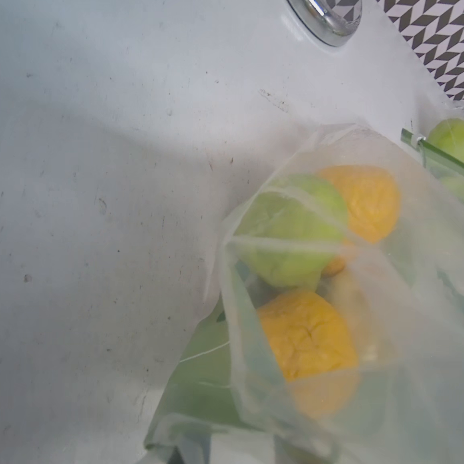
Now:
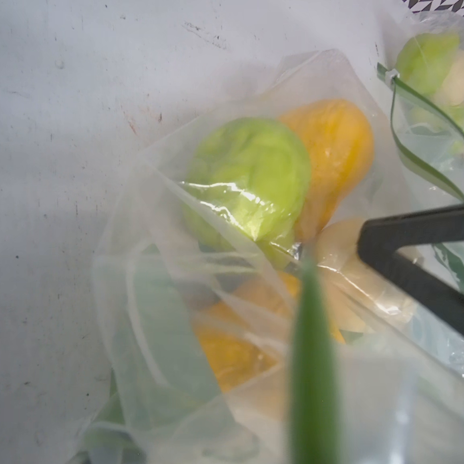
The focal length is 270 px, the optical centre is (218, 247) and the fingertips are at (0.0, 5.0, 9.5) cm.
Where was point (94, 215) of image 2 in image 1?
[174, 229]
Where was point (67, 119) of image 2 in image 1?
[167, 153]
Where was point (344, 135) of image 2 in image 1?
[378, 197]
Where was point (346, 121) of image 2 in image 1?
[380, 186]
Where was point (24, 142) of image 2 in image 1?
[137, 166]
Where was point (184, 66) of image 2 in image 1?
[254, 123]
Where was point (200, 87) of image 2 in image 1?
[264, 140]
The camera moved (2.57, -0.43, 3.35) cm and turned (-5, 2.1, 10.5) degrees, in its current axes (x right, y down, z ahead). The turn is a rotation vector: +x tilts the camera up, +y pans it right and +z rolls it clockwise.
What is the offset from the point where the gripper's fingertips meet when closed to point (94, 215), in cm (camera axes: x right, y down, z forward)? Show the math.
Match in image 1: (174, 229)
Lens distortion: small
Without the rotation = (174, 229) rotated by (5, -2.1, -10.5) degrees = (159, 214)
Parallax in x = 159 − 94 = 65 px
Pixels from centre = 159 − 218 = -59 px
Depth = (focal length × move right − pixels from centre × move ahead) ÷ parallax = (270 × 2.57 − (-59) × 3.35) ÷ 65 = (693.9 − (-197.65)) ÷ 65 = 891.55 ÷ 65 = 13.7 cm
Right of the camera = (x − centre x) × depth ÷ focal length = (94 − 218) × 13.7 ÷ 270 = -6.3 cm
Down from the camera = (y − centre y) × depth ÷ focal length = (215 − 247) × 13.7 ÷ 270 = -1.6 cm
From the fingertips = (right, down, depth) − fingertips = (-6.3, -1.6, 13.7) − (0.0, 5.0, 9.5) = (-6.3, -6.6, 4.2) cm
If I closed now, would that point be between the fingertips? no
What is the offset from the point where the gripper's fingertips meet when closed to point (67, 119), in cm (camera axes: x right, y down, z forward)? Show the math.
Match in image 1: (167, 153)
Lens distortion: small
Without the rotation = (167, 153) rotated by (5, -2.1, -10.5) degrees = (136, 137)
Parallax in x = 136 − 67 = 69 px
Pixels from centre = 136 − 218 = -82 px
Depth = (focal length × move right − pixels from centre × move ahead) ÷ parallax = (270 × 2.57 − (-82) × 3.35) ÷ 69 = (693.9 − (-274.7)) ÷ 69 = 968.6 ÷ 69 = 14.0 cm
Right of the camera ≈ -7.9 cm
Down from the camera ≈ -6.3 cm
From the fingertips = (right, down, depth) − fingertips = (-7.9, -6.3, 14.0) − (0.0, 5.0, 9.5) = (-7.9, -11.3, 4.5) cm
If I closed now, would that point be between the fingertips? no
